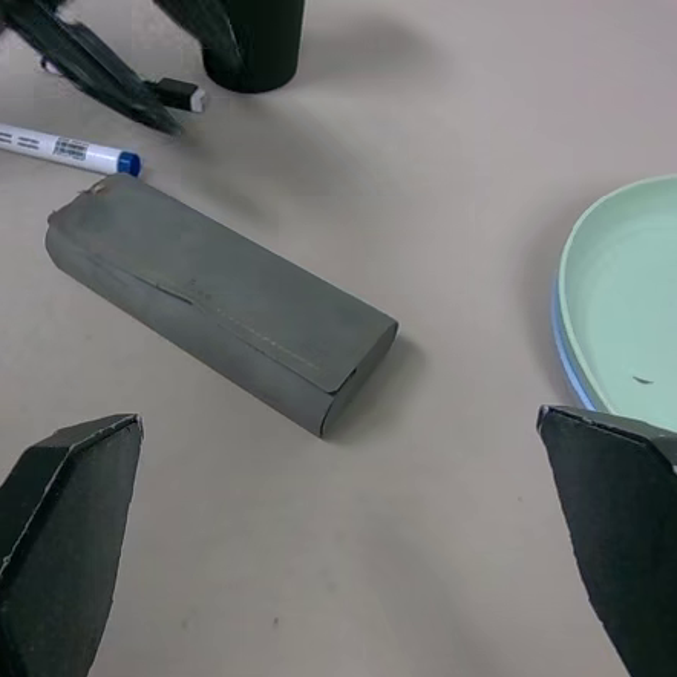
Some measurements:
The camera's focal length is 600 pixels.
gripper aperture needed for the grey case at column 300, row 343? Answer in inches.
Probably around 2.0in.

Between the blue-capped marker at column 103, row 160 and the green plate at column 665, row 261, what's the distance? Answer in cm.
Close to 27.8cm.

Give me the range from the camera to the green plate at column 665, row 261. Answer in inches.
The depth is 11.2in.

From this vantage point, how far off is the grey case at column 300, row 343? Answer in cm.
22.4cm.

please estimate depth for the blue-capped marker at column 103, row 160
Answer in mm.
302mm, roughly.

